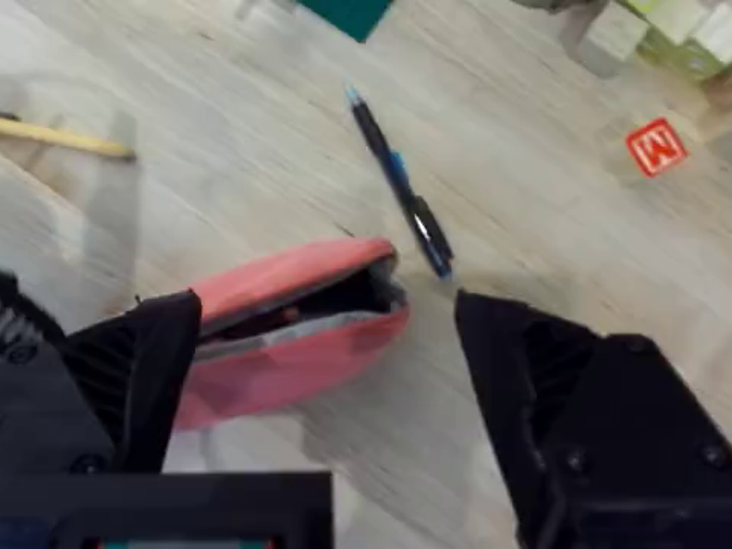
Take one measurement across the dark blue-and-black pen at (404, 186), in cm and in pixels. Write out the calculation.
Real span ≈ 13.7 cm
Edges: (356, 92), (451, 277)
Span in pixels = √((451 − 356)² + (277 − 92)²) = 208 px
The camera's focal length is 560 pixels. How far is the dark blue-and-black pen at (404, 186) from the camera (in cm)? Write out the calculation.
Distance from the camera = focal length × real span / span in pixels = 560 × 13.7 / 208 = 36.9 cm
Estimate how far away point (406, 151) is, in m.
0.375
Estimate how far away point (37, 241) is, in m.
0.376
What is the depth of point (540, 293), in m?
0.369
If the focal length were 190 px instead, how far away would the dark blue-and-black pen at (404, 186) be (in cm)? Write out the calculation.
Distance from the camera = focal length × real span / span in pixels = 190 × 13.7 / 208 = 12.5 cm
